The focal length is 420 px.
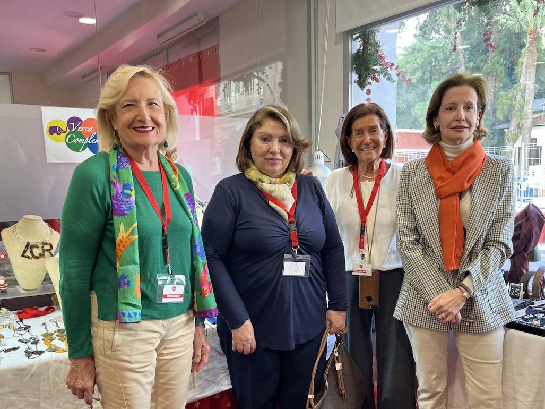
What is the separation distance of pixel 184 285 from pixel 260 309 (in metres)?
0.37

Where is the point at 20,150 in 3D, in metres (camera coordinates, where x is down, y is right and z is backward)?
(-0.35, -1.62, -2.78)

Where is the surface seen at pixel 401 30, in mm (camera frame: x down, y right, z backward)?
(-1442, 1072, -3446)

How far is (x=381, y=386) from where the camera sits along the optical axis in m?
1.82

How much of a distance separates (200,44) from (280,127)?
252 cm

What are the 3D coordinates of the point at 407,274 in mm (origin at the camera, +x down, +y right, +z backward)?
(283, 548, -1684)

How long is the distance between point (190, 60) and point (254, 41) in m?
0.69

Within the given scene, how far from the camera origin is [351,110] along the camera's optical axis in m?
1.90

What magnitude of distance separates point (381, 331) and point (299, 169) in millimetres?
794

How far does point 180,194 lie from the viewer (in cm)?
130

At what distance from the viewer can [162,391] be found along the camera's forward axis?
127cm

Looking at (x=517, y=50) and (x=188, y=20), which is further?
(x=188, y=20)

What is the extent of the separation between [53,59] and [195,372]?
91.2 inches

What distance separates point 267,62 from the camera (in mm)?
4072

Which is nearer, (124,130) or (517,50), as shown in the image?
(124,130)

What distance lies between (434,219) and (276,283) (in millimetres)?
662

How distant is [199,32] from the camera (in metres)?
3.72

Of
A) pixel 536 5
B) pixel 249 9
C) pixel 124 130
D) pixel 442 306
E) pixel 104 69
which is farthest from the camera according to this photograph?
pixel 249 9

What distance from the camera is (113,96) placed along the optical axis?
122 centimetres

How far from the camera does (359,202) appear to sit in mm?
1833

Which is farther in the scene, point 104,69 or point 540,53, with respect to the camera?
point 104,69

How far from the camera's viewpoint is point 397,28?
11.4 ft

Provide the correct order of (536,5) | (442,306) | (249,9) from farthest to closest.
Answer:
(249,9) > (536,5) > (442,306)
